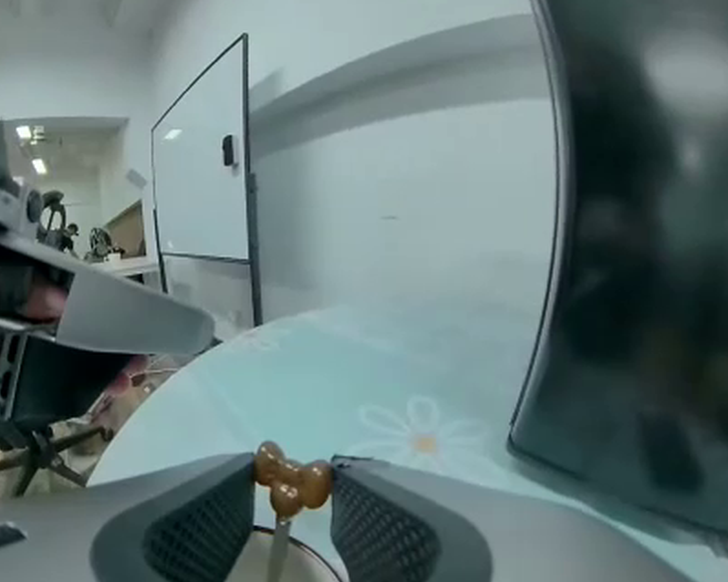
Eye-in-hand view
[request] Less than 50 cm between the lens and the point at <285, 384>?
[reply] Yes
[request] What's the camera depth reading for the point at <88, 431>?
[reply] That's 91.2 cm.
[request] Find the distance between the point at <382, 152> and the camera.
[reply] Approximately 91.7 cm.
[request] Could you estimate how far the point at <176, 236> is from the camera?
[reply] 135.9 cm from the camera.
